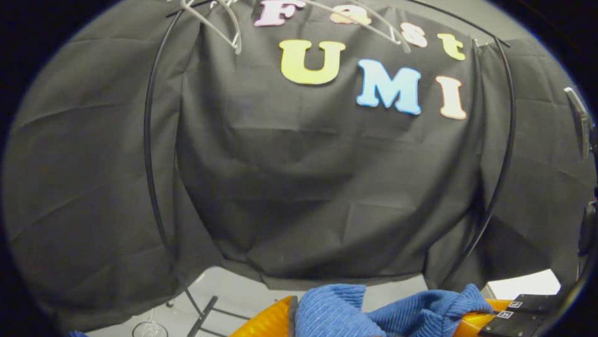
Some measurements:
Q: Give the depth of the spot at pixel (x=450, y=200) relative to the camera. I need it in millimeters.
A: 909 millimeters.
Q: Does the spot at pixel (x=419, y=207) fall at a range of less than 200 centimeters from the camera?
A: Yes.
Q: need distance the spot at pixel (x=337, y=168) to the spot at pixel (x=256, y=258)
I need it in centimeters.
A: 82.9 centimeters.
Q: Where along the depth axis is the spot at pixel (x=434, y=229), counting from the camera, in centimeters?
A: 95.2 centimeters.
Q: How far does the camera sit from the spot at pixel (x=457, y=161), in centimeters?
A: 87.5 centimeters.
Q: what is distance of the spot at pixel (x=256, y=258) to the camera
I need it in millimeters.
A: 1165 millimeters.
